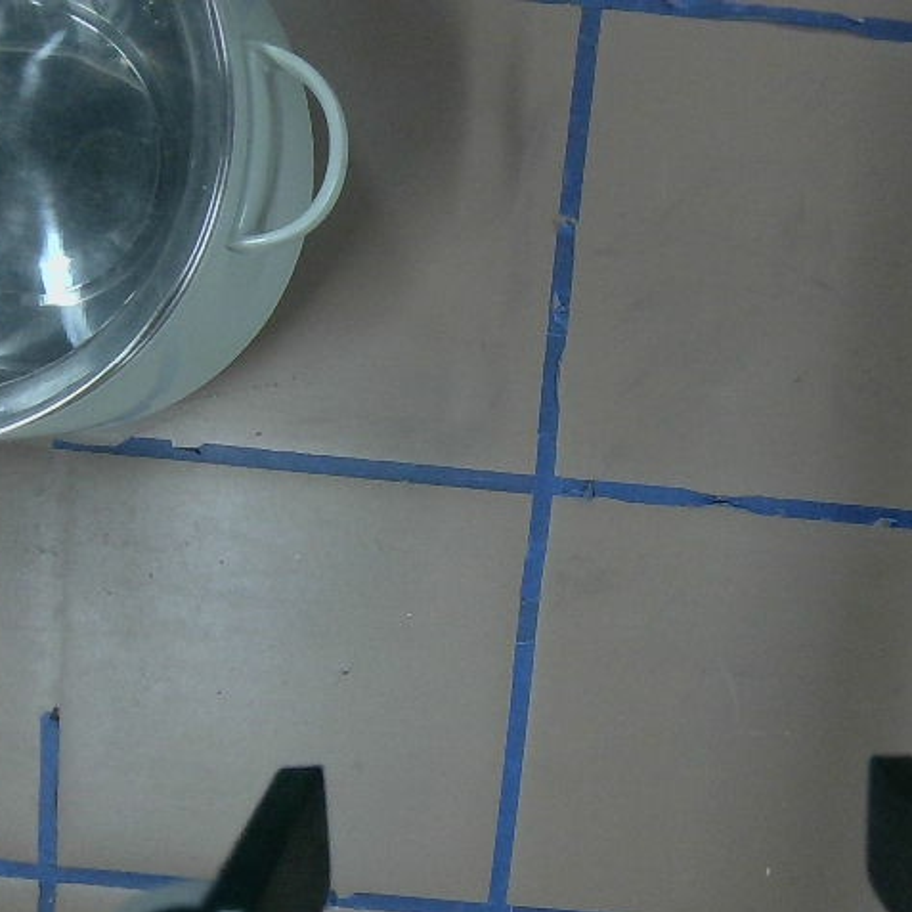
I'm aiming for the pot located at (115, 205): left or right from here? left
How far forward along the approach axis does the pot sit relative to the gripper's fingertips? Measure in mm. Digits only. 246
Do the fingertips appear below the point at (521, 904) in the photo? no
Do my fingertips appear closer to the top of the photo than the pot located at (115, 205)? no
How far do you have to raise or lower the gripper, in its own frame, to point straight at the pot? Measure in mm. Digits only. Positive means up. 143
